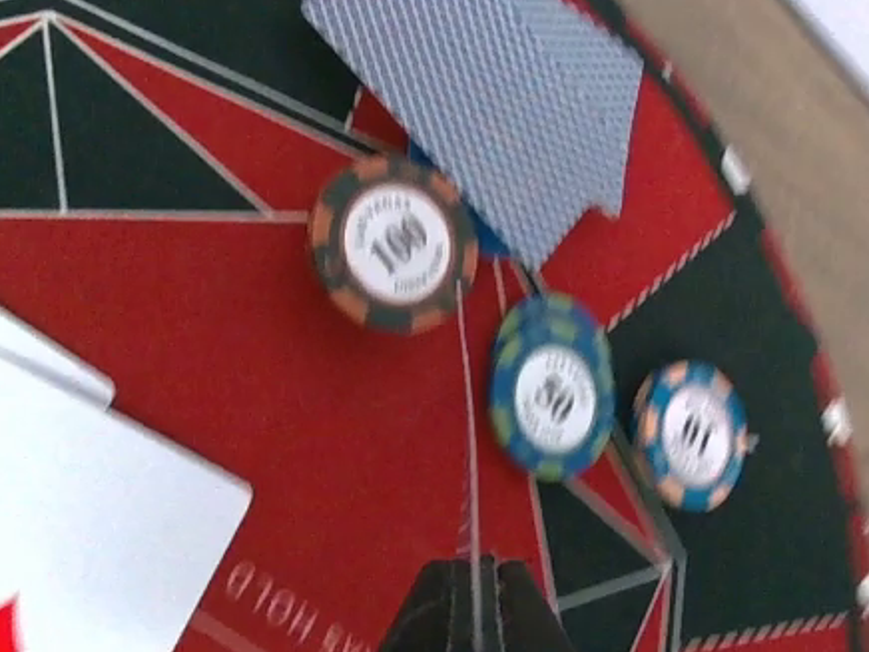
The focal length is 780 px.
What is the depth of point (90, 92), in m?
0.16
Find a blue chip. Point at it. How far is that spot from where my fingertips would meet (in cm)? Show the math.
Where the fingertips would meet: at (471, 605), depth ≈ 9.5 cm
Blue chip: at (690, 415), depth ≈ 22.2 cm
Forward = object depth − fingertip depth = 22.2 − 9.5 = 12.7 cm
Right of the fingertips ≈ 6.5 cm
Down from the fingertips ≈ -0.8 cm
Distance = √(forward² + right² + down²) = √(12.7² + 6.5² + (-0.8)²) = 14.3 cm
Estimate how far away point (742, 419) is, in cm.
23.4
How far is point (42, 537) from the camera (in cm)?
14.0
